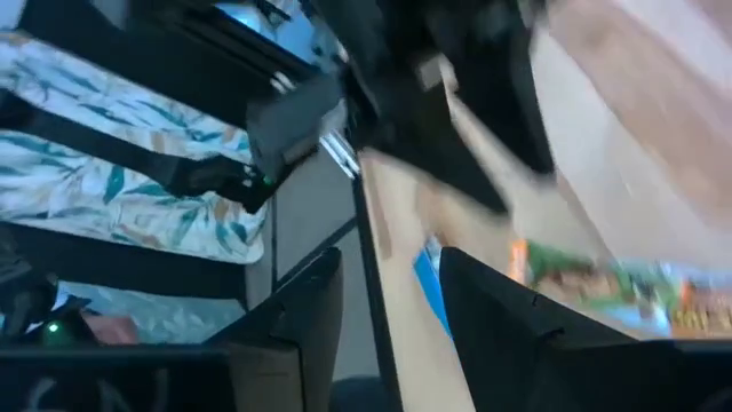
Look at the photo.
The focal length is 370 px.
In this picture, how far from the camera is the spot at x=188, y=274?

about 2.422m

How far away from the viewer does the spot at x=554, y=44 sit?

about 0.291m

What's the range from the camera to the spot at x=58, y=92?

about 2.212m

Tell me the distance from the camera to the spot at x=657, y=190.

about 0.208m

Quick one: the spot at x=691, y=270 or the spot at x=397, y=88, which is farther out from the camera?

the spot at x=691, y=270

